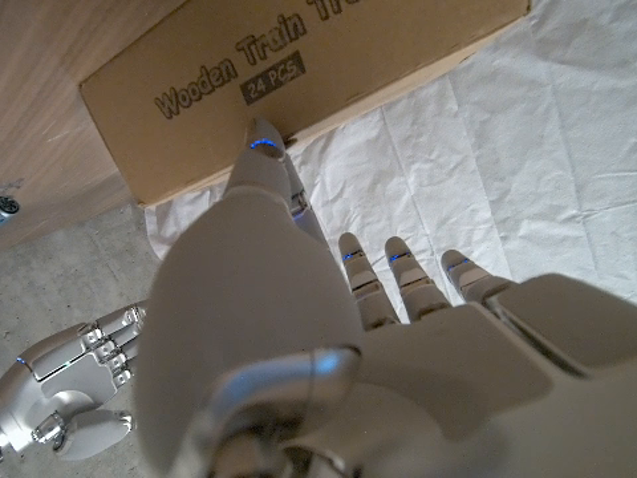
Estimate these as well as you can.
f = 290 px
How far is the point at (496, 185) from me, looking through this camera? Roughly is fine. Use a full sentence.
From the lens, the point at (496, 185) is about 21 inches away.

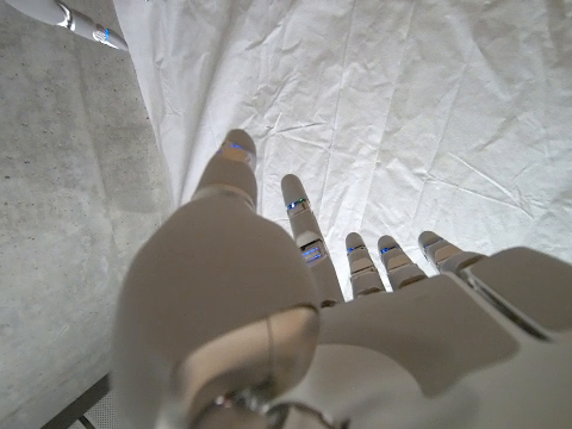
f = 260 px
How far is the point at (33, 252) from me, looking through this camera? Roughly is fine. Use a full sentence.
From the lens, the point at (33, 252) is about 35 inches away.

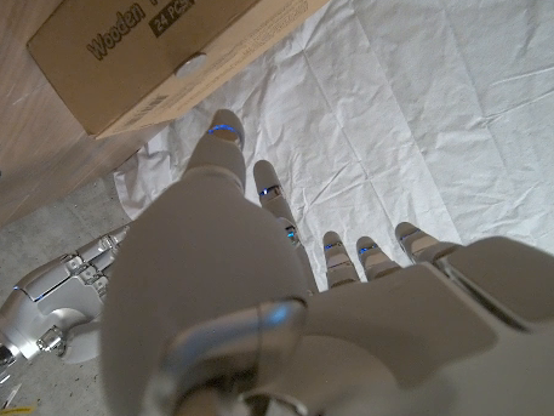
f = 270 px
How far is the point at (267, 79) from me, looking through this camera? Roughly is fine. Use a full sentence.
From the lens, the point at (267, 79) is about 24 inches away.

